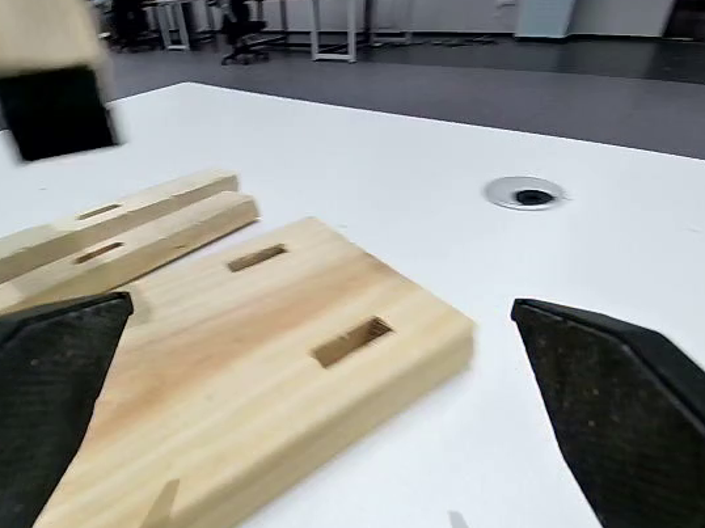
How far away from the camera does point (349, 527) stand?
0.130 meters

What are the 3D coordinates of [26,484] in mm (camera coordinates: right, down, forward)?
(-52, 35, 59)

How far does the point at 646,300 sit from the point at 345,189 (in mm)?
222

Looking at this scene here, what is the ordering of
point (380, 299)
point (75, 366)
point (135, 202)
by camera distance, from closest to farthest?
point (75, 366), point (380, 299), point (135, 202)

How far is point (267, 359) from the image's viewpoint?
162 mm

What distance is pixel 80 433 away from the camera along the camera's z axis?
7.4 cm

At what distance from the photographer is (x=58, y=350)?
0.068m

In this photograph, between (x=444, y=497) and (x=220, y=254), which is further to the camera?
(x=220, y=254)

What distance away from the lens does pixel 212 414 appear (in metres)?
0.140

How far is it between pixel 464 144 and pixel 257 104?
335 mm

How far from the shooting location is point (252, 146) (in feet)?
1.476

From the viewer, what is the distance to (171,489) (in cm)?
11.9

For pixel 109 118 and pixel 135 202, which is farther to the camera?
pixel 135 202

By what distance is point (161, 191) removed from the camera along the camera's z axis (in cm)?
31.2

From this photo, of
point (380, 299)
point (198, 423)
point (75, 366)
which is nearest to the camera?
point (75, 366)

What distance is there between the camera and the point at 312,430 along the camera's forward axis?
0.136 m

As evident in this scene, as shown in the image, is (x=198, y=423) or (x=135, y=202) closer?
(x=198, y=423)

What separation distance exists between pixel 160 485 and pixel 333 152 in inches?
14.09

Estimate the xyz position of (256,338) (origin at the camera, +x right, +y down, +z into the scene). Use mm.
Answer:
(-43, 33, 172)

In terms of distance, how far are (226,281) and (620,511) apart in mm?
183

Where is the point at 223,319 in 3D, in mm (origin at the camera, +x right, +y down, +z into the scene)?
(-61, 26, 184)

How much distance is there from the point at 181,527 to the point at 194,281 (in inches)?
4.83

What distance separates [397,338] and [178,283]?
0.122 m
